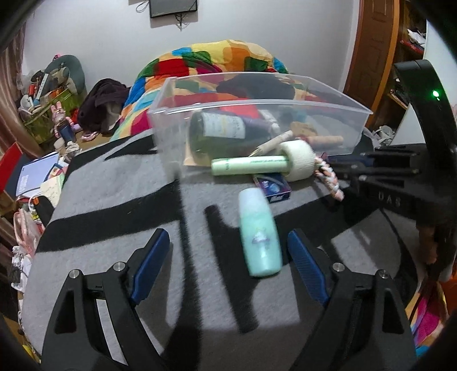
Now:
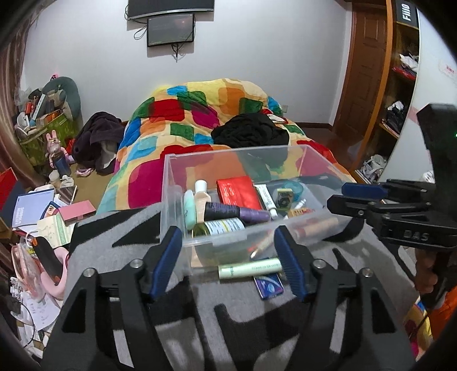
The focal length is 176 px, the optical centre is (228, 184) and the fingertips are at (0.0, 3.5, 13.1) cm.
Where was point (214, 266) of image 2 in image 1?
[208, 167]
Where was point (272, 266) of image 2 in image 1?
[276, 161]
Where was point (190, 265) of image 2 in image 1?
[182, 164]
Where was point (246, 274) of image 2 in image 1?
[244, 168]
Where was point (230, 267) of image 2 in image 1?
[225, 160]
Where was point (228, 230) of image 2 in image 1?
[226, 123]
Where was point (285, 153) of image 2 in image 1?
[290, 89]
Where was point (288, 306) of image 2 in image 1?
[298, 211]
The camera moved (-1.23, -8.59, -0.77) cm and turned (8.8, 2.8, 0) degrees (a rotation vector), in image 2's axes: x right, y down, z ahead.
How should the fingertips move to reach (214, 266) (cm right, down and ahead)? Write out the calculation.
In image 1: (208, 167)
Lens distortion: too large to triangulate
Depth by eye: about 17.8 cm
Right of the camera: about -1.6 cm
Down from the camera: about 9.1 cm
Offset = (right, down, depth) - fingertips = (-1.6, 9.1, 17.8) - (0.0, 3.5, 13.1) = (-1.6, 5.6, 4.7) cm
If I closed now, would that point be between the fingertips? no
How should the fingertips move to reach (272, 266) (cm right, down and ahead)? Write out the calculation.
In image 1: (276, 161)
Lens distortion: too large to triangulate
Depth by eye: about 17.0 cm
Right of the camera: about 4.7 cm
Down from the camera: about 8.8 cm
Offset = (right, down, depth) - fingertips = (4.7, 8.8, 17.0) - (0.0, 3.5, 13.1) = (4.7, 5.3, 3.9) cm
If I closed now, would that point be between the fingertips? no
